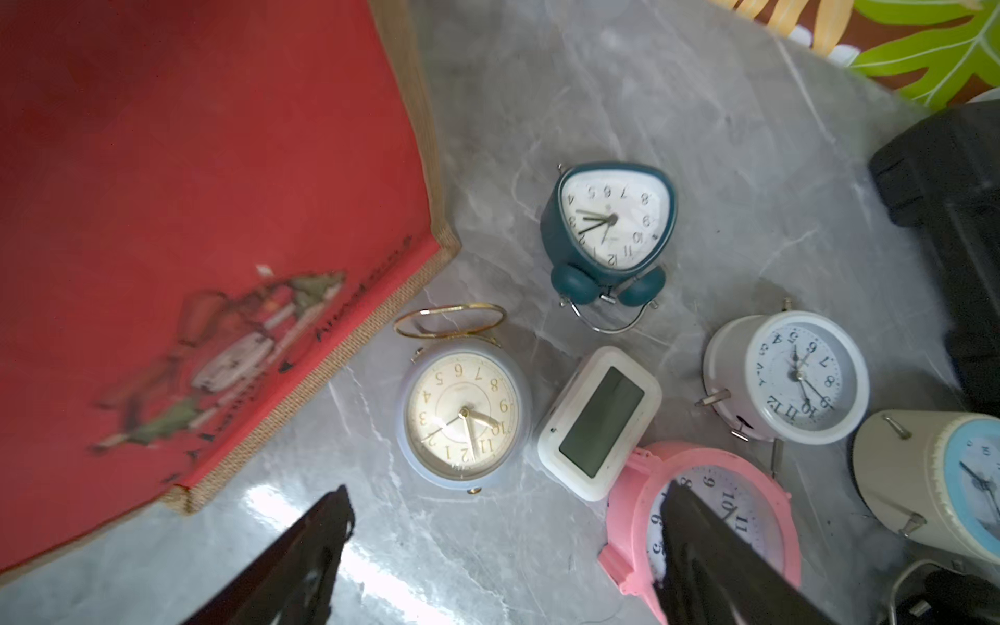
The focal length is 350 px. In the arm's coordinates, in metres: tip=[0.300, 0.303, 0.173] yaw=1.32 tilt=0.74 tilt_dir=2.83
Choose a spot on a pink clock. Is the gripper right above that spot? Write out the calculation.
Pink clock: pixel (628, 503)
Spot straight below the gripper: (488, 460)
Error right in the picture: about 0.090 m
Error up in the picture: about -0.023 m
Picture right, in the arm's axes = (cos(yaw), sin(yaw)) = (cos(1.32), sin(1.32)) = (0.248, 0.969)
Picture up, in the arm's axes = (-sin(yaw), cos(yaw)) = (-0.969, 0.248)
Move = error right * picture right + error up * picture up = 0.090 * (0.248, 0.969) + (-0.023) * (-0.969, 0.248) = (0.045, 0.082) m
Target = tip + move = (0.300, 0.303) + (0.045, 0.082) = (0.345, 0.385) m
Distance to move = sqrt(0.045^2 + 0.082^2) = 0.094 m
Lined up (within 0.02 m)? 0.094 >= 0.02, so no
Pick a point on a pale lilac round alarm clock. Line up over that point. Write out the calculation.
Pale lilac round alarm clock: pixel (463, 416)
Spot straight below the gripper: (488, 460)
Error right in the picture: about -0.015 m
Error up in the picture: about 0.024 m
Picture right, in the arm's axes = (cos(yaw), sin(yaw)) = (cos(1.32), sin(1.32)) = (0.248, 0.969)
Picture up, in the arm's axes = (-sin(yaw), cos(yaw)) = (-0.969, 0.248)
Move = error right * picture right + error up * picture up = -0.015 * (0.248, 0.969) + 0.024 * (-0.969, 0.248) = (-0.027, -0.009) m
Target = tip + move = (0.300, 0.303) + (-0.027, -0.009) = (0.273, 0.294) m
Distance to move = sqrt((-0.027)^2 + (-0.009)^2) = 0.028 m
Already lined up (within 0.02 m)? 0.028 >= 0.02, so no
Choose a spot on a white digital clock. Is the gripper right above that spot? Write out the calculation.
White digital clock: pixel (597, 423)
Spot straight below the gripper: (488, 460)
Error right in the picture: about 0.072 m
Error up in the picture: about 0.022 m
Picture right, in the arm's axes = (cos(yaw), sin(yaw)) = (cos(1.32), sin(1.32)) = (0.248, 0.969)
Picture up, in the arm's axes = (-sin(yaw), cos(yaw)) = (-0.969, 0.248)
Move = error right * picture right + error up * picture up = 0.072 * (0.248, 0.969) + 0.022 * (-0.969, 0.248) = (-0.003, 0.075) m
Target = tip + move = (0.300, 0.303) + (-0.003, 0.075) = (0.297, 0.378) m
Distance to move = sqrt((-0.003)^2 + 0.075^2) = 0.075 m
Lined up (within 0.02 m)? 0.075 >= 0.02, so no
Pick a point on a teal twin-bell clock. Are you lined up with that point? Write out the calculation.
Teal twin-bell clock: pixel (609, 225)
Spot straight below the gripper: (488, 460)
Error right in the picture: about 0.084 m
Error up in the picture: about 0.147 m
Picture right, in the arm's axes = (cos(yaw), sin(yaw)) = (cos(1.32), sin(1.32)) = (0.248, 0.969)
Picture up, in the arm's axes = (-sin(yaw), cos(yaw)) = (-0.969, 0.248)
Move = error right * picture right + error up * picture up = 0.084 * (0.248, 0.969) + 0.147 * (-0.969, 0.248) = (-0.122, 0.118) m
Target = tip + move = (0.300, 0.303) + (-0.122, 0.118) = (0.178, 0.421) m
Distance to move = sqrt((-0.122)^2 + 0.118^2) = 0.170 m
Lined up (within 0.02 m)? 0.170 >= 0.02, so no
